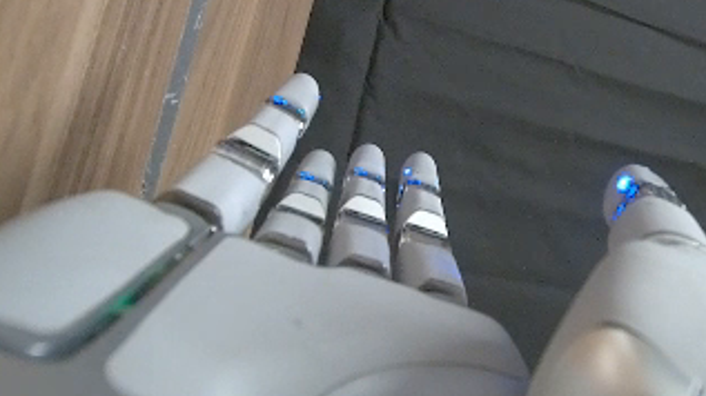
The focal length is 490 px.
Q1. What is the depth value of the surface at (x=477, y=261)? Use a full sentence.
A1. The depth of the surface at (x=477, y=261) is 66.4 centimetres.

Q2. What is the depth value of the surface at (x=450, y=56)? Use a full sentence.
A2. The depth of the surface at (x=450, y=56) is 62.8 centimetres.

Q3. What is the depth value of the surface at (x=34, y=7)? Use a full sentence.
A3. The depth of the surface at (x=34, y=7) is 16.9 centimetres.

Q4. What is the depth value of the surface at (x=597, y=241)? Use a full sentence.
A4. The depth of the surface at (x=597, y=241) is 66.5 centimetres.

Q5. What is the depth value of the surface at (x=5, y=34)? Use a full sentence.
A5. The depth of the surface at (x=5, y=34) is 16.3 centimetres.

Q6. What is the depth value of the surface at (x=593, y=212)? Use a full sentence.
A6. The depth of the surface at (x=593, y=212) is 66.0 centimetres.

